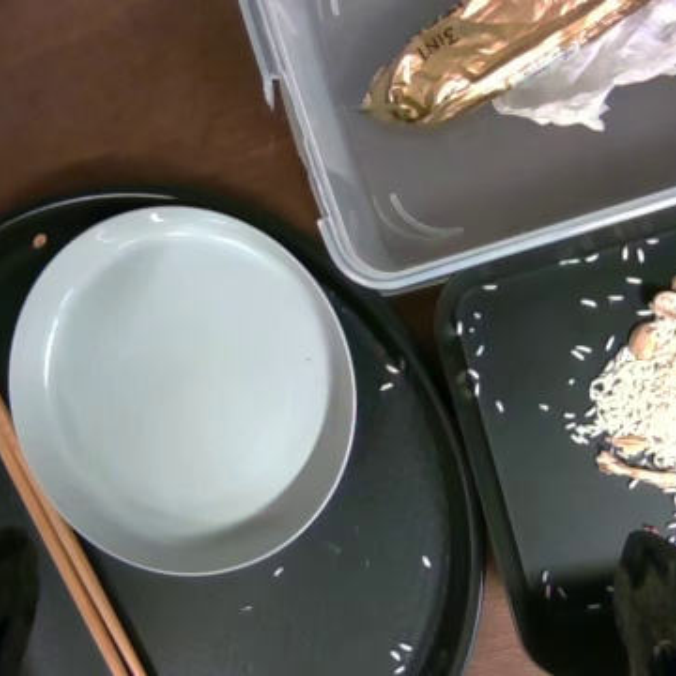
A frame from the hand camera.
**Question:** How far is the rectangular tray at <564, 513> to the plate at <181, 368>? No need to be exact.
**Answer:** About 20 centimetres.

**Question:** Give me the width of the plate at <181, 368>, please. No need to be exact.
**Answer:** About 18 centimetres.

